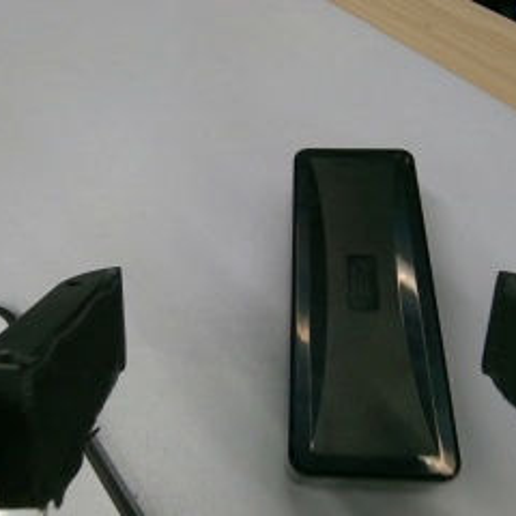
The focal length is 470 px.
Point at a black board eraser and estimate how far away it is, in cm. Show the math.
Pixel: (370, 396)
Endpoints: (293, 312), (437, 315)
Span in pixels = sqrt((437 - 293)**2 + (315 - 312)**2) = 144 px
Physical span ~ 4.8 cm
Distance = focal length * physical span / span in pixels = 470 * 4.8 / 144 = 15.7 cm
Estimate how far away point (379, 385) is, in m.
0.144
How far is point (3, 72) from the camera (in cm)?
27.7
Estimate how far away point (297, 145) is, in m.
0.234
